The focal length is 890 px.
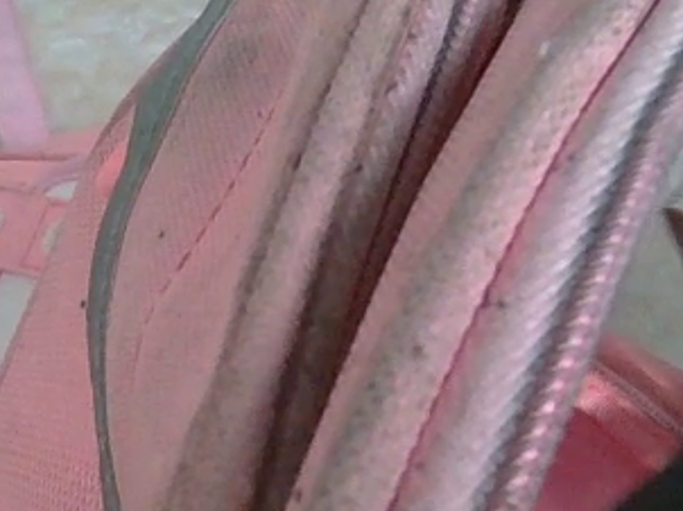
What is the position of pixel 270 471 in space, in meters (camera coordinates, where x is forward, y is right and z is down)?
(0.065, -0.005, 0.016)

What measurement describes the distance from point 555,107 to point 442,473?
2.6cm

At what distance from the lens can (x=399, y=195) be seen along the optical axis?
0.07m

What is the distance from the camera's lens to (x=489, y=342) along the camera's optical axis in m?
0.06

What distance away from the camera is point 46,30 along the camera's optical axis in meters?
0.51

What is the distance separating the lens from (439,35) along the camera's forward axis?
0.238 ft

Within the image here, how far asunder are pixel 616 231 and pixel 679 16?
1.6 cm

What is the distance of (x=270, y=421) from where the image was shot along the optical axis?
0.216 feet

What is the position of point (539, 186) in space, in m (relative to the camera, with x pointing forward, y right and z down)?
(0.061, 0.013, -0.004)

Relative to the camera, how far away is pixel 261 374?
2.63 inches

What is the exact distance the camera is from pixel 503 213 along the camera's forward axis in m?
0.06

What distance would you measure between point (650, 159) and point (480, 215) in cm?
1.1

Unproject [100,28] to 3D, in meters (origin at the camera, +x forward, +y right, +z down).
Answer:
(0.512, -0.137, -0.129)

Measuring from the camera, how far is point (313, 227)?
0.07m

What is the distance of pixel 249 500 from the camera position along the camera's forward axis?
64 millimetres
